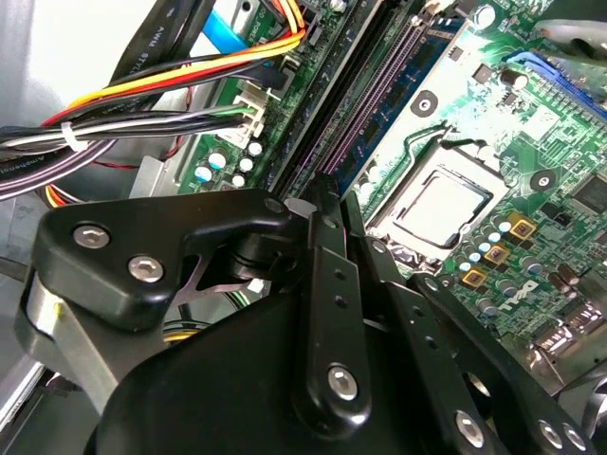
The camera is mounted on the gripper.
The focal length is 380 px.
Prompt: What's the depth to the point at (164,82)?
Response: It's roughly 4.3 inches from the lens.

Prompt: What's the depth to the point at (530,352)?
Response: It's roughly 9.6 inches from the lens.

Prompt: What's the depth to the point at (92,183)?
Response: It's roughly 7.8 inches from the lens.

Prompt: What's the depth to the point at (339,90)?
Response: It's roughly 6.2 inches from the lens.

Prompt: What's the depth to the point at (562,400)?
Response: It's roughly 7.3 inches from the lens.

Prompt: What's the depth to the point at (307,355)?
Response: It's roughly 2.7 inches from the lens.

